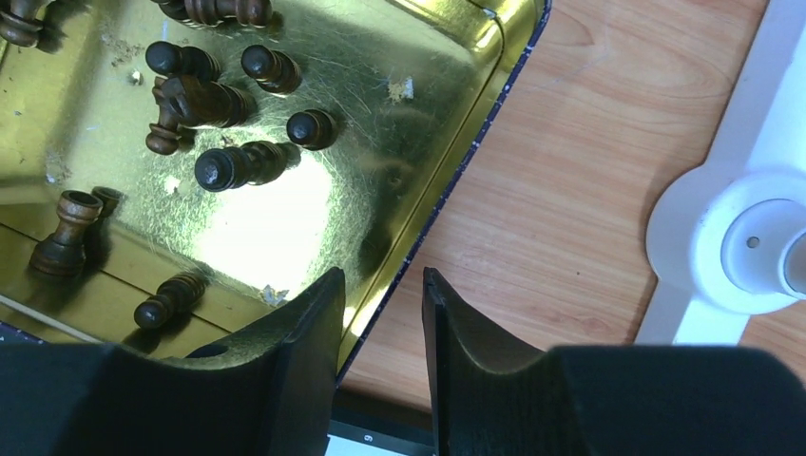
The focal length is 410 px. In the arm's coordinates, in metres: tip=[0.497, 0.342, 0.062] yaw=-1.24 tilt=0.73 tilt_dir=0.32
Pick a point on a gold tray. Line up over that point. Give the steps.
Gold tray: at (407, 62)
Spot straight below the gripper: (385, 261)
Offset right in the picture ≈ 0.009 m
Offset up in the picture ≈ 0.082 m
Picture right, in the arm's axes = (cos(yaw), sin(yaw)) = (cos(-1.24), sin(-1.24)) = (0.325, -0.946)
Picture up, in the arm's axes = (-sin(yaw), cos(yaw)) = (0.946, 0.325)
Move = offset right × picture right + offset up × picture up = 0.009 × (0.325, -0.946) + 0.082 × (0.946, 0.325) = (0.080, 0.018) m
Goal = tip + move = (0.497, 0.342) + (0.080, 0.018) = (0.577, 0.360) m
Distance to move = √(0.080² + 0.018²) = 0.082 m
Lined up before moving (within 0.02 m)? 0.082 ≥ 0.02, so no
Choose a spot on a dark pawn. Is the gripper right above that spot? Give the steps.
Dark pawn: at (270, 66)
Spot straight below the gripper: (385, 261)
Offset right in the picture ≈ -0.038 m
Offset up in the picture ≈ 0.074 m
Picture right, in the arm's axes = (cos(yaw), sin(yaw)) = (cos(-1.24), sin(-1.24)) = (0.325, -0.946)
Picture up, in the arm's axes = (-sin(yaw), cos(yaw)) = (0.946, 0.325)
Move = offset right × picture right + offset up × picture up = -0.038 × (0.325, -0.946) + 0.074 × (0.946, 0.325) = (0.058, 0.060) m
Goal = tip + move = (0.497, 0.342) + (0.058, 0.060) = (0.555, 0.402) m
Distance to move = √(0.058² + 0.060²) = 0.083 m
Lined up (within 0.02 m)? 0.083 ≥ 0.02, so no
